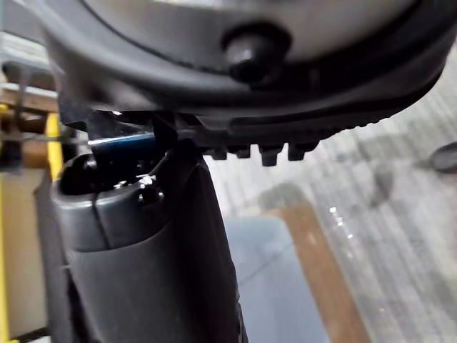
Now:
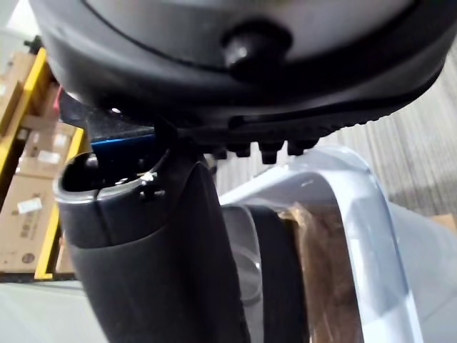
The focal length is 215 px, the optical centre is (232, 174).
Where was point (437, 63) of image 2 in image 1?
on the gripper
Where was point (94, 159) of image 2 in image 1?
on the gripper
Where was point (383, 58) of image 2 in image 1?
on the gripper
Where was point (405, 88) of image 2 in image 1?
on the gripper
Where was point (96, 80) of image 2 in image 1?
on the gripper
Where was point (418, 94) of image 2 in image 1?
on the gripper
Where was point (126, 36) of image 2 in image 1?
on the gripper
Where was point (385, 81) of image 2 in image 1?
on the gripper
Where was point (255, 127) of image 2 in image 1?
on the gripper
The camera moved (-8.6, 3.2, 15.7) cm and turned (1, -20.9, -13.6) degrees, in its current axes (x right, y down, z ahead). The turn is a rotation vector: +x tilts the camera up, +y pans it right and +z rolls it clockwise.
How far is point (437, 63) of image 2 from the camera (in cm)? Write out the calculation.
Same point in image 1: it moves with the camera, so can't triangulate
Estimated depth ≈ 5.5 cm
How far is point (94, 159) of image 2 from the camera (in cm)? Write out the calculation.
Same point in image 1: it moves with the camera, so can't triangulate
Estimated depth ≈ 6.2 cm
